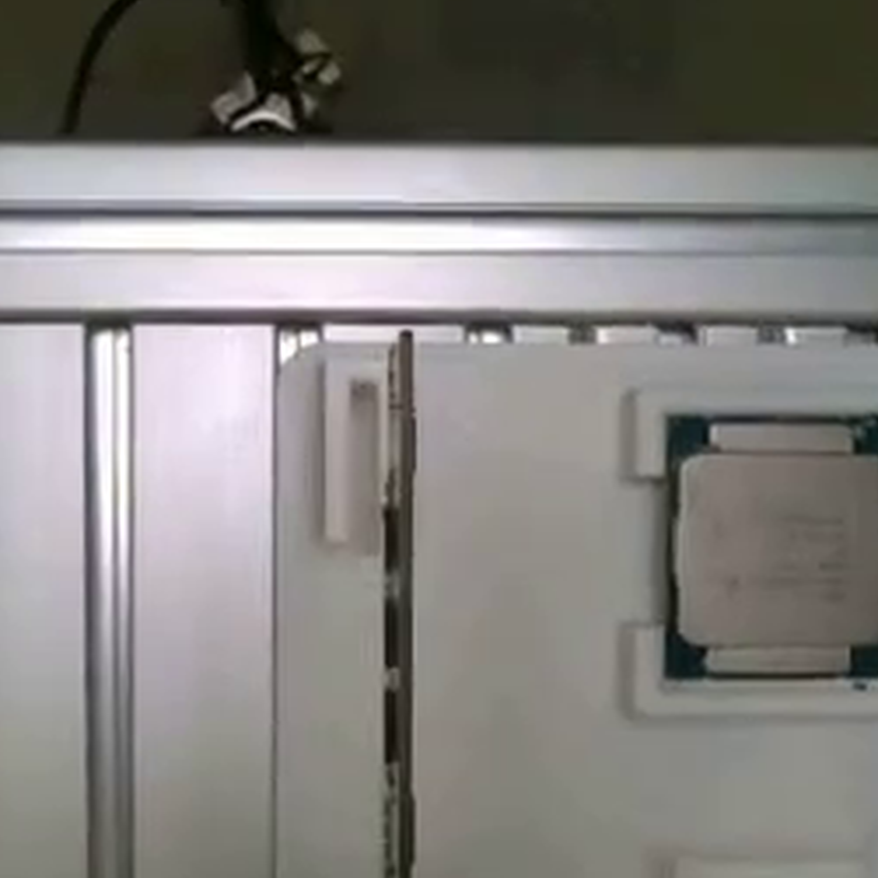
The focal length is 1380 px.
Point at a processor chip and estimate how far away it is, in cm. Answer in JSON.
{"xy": [781, 505], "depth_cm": 26.9}
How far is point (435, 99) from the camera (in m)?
1.119
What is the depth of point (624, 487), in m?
0.282
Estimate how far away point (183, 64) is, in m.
1.120
